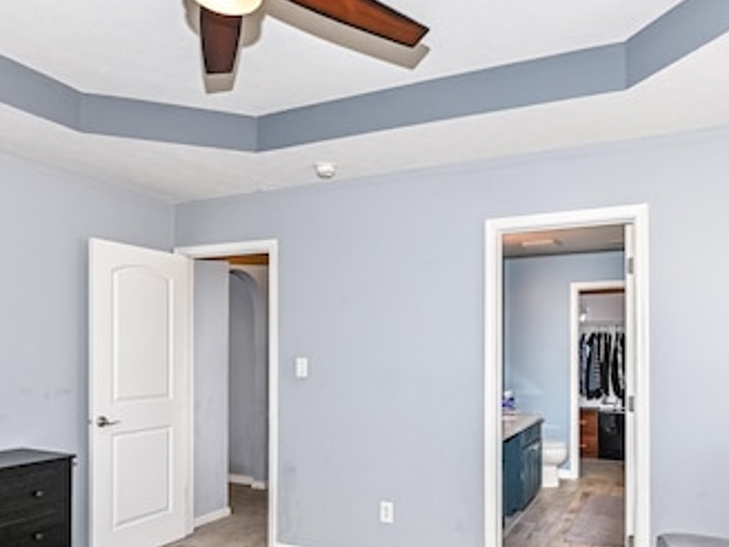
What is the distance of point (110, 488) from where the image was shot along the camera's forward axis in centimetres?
385

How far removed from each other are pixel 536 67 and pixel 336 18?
4.11 ft

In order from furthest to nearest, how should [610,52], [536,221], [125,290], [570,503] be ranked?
[570,503] > [125,290] > [536,221] > [610,52]

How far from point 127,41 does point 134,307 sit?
1.87 m

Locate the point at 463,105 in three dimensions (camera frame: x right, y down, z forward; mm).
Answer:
(465, -761, 3017)

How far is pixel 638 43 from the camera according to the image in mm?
2607

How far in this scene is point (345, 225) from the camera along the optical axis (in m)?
4.02

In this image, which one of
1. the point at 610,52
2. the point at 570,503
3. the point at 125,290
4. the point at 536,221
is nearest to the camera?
the point at 610,52

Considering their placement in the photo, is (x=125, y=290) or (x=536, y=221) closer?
(x=536, y=221)

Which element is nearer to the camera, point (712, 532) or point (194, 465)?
point (712, 532)

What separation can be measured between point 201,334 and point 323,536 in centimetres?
195

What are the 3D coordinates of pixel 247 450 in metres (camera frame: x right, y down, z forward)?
(-1.19, 1.82, 6.36)

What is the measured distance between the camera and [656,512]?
2977 millimetres

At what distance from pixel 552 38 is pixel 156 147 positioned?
2073mm

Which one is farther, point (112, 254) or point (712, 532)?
point (112, 254)

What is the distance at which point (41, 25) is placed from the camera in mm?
2677

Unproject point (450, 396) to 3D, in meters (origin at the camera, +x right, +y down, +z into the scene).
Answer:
(0.50, 0.72, 3.59)

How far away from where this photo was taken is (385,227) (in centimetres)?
389

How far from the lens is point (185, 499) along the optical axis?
4381 mm

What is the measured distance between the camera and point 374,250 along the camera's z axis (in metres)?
3.91

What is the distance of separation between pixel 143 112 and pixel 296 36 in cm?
114

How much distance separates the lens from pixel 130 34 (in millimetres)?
2738

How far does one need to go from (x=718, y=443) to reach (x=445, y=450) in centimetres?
142
